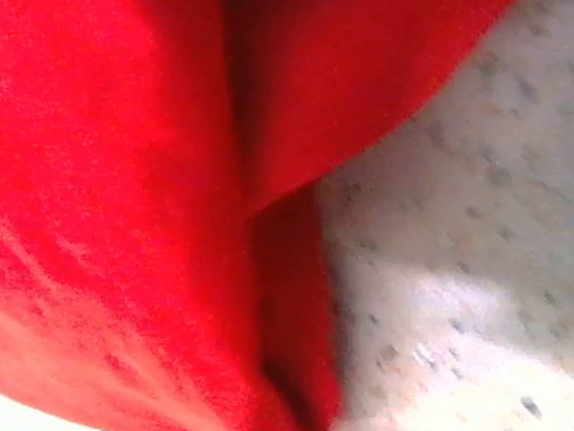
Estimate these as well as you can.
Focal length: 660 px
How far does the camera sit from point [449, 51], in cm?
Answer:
Roughly 8.9 cm.
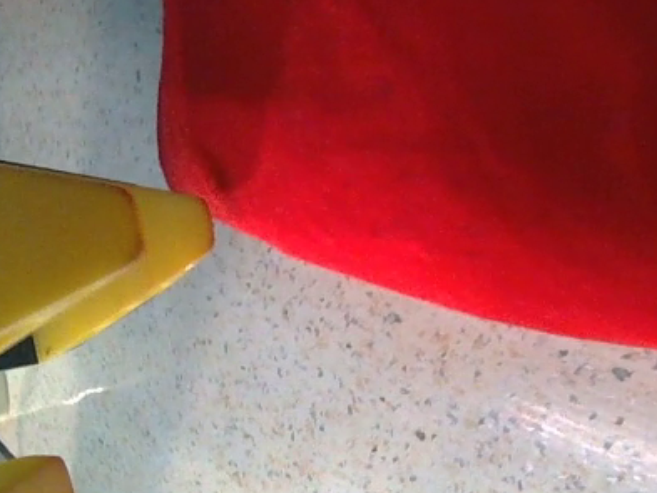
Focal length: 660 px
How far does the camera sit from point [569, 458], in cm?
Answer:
Roughly 16.1 cm.
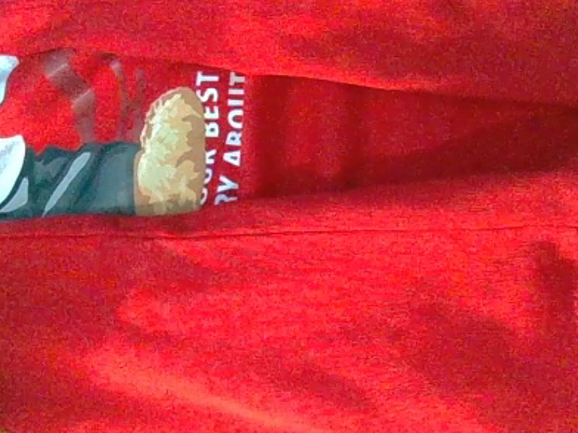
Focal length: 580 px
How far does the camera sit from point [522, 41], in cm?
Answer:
Roughly 16.0 cm.
